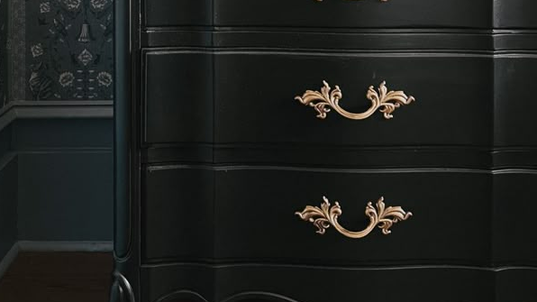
Depth estimate for the bottom drawer at (342, 238), please. Answer in m. Number only. 1.57
What's the z-distance of the curved drawer front at (317, 99) from the camera in m? Number only. 1.56
distance from the spot at pixel (191, 12) to the bottom drawer at (342, 238) in m? Number only. 0.36
In this picture, how far from the camera is the spot at pixel (138, 97) in m? Number only. 1.57
Tell me how far it is between the spot at pixel (326, 215) and the curved drawer front at (317, 99). Answer in m. Number only. 0.15
Does the spot at pixel (191, 12) fall at a range of less than 3 meters from the camera? Yes.
The spot at pixel (310, 71) to the spot at pixel (138, 97), how far in m? Number only. 0.23
